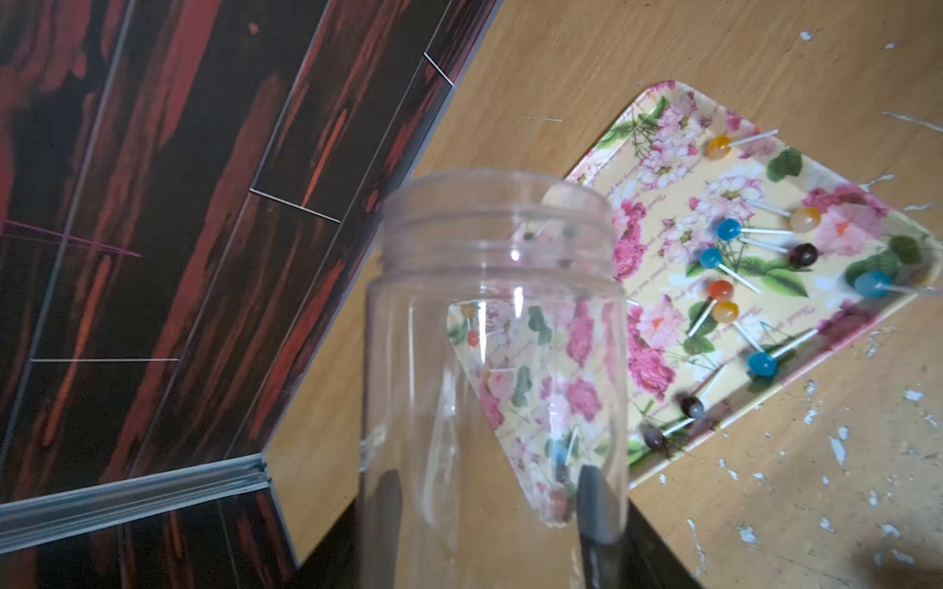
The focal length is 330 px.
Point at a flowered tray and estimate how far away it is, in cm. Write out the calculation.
Position in the image: (673, 191)
Edges: (587, 154), (755, 405)
Apparent size = √((755 - 587)² + (405 - 154)²) = 302 px
Actual size ≈ 21.7 cm
Distance from the camera = focal length · actual size / apparent size = 330 · 21.7 / 302 = 23.7 cm
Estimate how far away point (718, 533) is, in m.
0.216
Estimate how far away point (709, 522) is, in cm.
21.9
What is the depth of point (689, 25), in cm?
26.9
